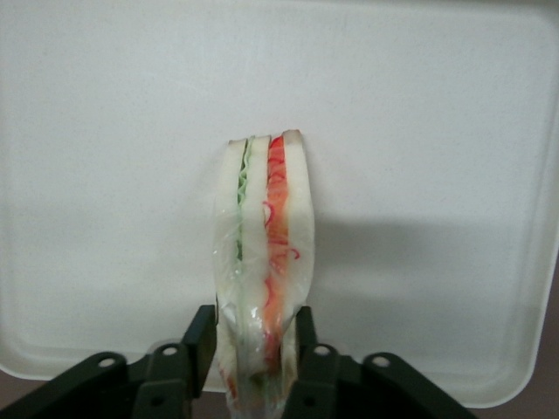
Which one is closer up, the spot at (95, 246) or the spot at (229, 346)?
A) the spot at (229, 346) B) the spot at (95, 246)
A
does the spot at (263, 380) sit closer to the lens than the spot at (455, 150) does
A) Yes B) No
A
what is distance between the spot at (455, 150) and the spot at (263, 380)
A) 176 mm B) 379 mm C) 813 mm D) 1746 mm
A
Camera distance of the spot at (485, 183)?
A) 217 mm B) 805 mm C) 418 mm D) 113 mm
A
